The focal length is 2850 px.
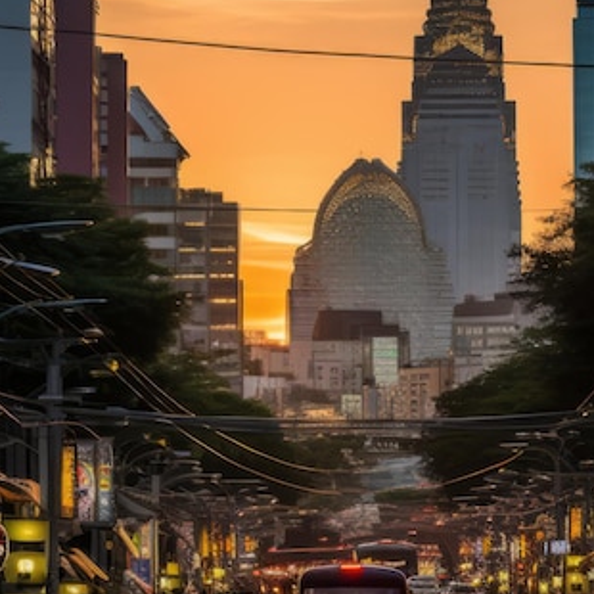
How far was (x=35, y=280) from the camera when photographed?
78358 millimetres

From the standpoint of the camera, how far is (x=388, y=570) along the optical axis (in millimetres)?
51168

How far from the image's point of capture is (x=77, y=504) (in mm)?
79149

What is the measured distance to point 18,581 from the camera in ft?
220

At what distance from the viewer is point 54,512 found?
6707cm

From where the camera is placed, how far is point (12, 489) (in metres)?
60.6

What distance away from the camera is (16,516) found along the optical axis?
247 feet

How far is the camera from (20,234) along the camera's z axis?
7799 centimetres
